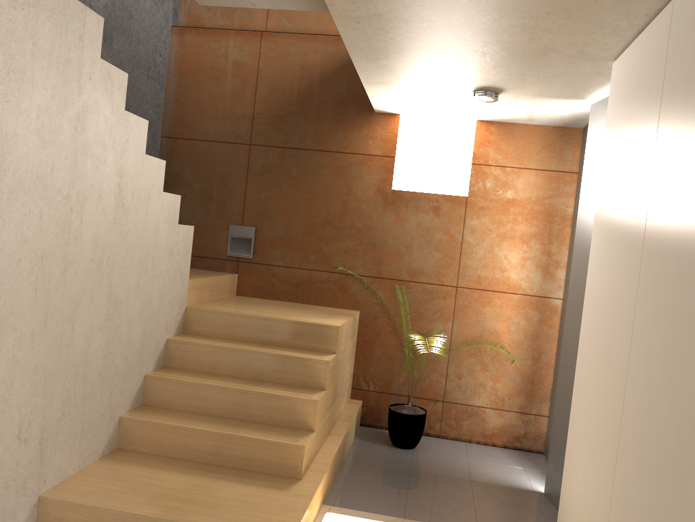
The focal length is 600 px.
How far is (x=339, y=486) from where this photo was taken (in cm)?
364

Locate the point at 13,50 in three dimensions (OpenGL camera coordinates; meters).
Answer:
(-1.23, 0.77, -2.22)

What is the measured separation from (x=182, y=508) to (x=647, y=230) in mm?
2277

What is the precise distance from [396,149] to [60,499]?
11.0 feet

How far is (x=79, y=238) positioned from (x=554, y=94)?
288 cm

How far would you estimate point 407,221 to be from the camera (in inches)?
189

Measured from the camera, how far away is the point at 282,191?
495 centimetres

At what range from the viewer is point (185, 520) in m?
2.60

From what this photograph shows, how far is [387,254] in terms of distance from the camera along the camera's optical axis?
15.8ft

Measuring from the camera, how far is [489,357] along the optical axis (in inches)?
186

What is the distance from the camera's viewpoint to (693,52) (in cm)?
200

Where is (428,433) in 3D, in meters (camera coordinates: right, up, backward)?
(0.65, -1.38, -4.80)

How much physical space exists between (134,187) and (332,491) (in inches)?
81.3

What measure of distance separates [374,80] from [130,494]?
2767 mm

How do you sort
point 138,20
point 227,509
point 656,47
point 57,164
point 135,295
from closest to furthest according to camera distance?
point 656,47 → point 57,164 → point 227,509 → point 135,295 → point 138,20

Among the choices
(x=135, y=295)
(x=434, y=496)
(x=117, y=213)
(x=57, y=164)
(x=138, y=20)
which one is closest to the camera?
(x=57, y=164)

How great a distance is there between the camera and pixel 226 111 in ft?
16.4

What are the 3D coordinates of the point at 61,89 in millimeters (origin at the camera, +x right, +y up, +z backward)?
(-1193, 715, -2510)

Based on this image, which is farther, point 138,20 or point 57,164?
point 138,20

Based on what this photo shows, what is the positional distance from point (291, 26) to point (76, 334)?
3.28 metres

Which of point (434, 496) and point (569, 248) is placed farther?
point (569, 248)

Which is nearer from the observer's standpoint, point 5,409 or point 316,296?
point 5,409

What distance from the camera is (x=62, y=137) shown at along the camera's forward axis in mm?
2554
